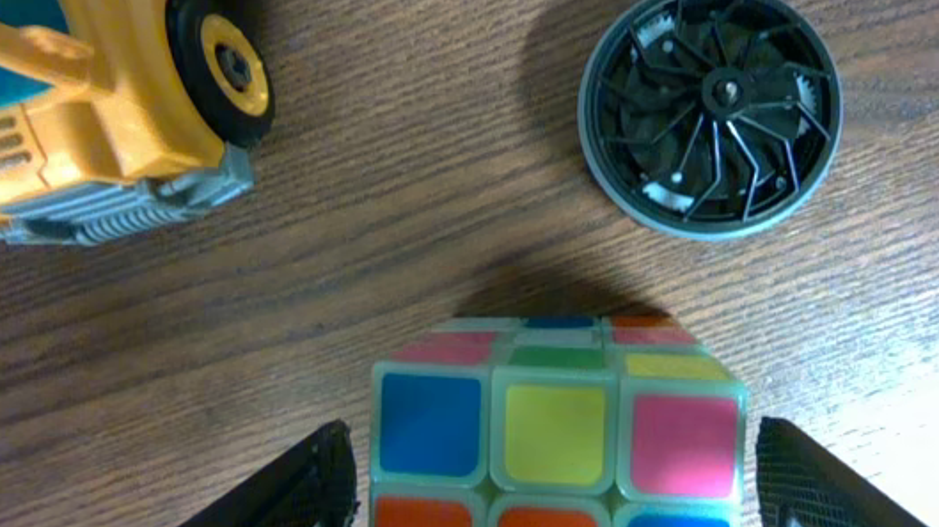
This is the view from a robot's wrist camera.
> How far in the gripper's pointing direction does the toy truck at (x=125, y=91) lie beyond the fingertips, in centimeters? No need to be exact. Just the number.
3
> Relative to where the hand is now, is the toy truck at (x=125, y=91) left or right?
left
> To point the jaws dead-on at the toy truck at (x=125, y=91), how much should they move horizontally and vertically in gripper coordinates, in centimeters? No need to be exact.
left by 8, up by 5
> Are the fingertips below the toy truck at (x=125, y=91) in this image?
yes
